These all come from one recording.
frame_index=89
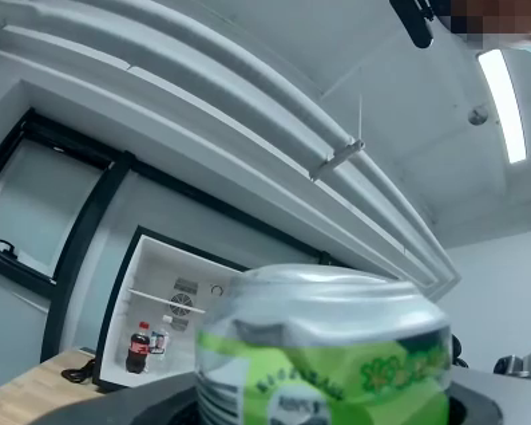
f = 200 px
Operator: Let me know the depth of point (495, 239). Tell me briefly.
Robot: 156 cm.
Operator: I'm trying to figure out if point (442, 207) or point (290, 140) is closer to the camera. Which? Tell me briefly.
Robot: Point (290, 140), it seems.
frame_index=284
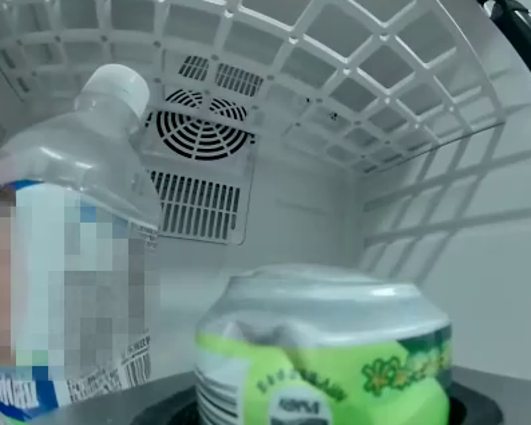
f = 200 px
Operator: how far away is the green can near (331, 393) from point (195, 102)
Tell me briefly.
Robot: It comes to 21 cm.
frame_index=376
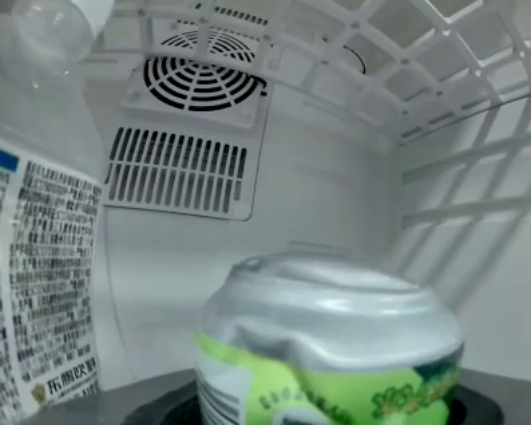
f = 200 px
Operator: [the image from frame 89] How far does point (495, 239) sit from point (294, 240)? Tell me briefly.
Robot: Approximately 269 cm.
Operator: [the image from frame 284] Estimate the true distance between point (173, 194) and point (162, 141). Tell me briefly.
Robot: Straight line: 4 cm.
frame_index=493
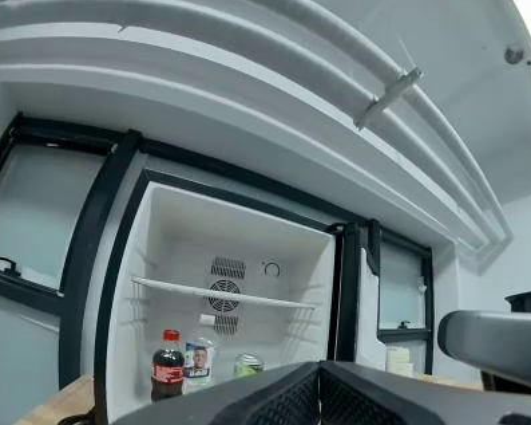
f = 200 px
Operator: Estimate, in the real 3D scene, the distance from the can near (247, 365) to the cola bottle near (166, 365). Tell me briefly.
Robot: About 16 cm, straight-line.
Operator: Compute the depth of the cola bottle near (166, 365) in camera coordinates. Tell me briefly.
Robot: Somewhere near 29 cm.
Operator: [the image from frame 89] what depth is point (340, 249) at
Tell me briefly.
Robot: I'd estimate 160 cm.
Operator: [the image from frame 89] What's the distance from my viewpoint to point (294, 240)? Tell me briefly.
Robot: Somewhere near 167 cm.
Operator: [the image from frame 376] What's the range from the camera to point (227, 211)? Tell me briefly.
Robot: The camera is 13 cm from point (227, 211).
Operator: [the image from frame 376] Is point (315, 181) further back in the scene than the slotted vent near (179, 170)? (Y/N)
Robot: Y
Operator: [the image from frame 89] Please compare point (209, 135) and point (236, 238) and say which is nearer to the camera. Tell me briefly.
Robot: The closer one is point (209, 135).
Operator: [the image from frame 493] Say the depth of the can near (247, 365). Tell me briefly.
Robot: 34 cm.
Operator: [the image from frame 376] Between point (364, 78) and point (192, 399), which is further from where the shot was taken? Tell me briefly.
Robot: It's point (364, 78).
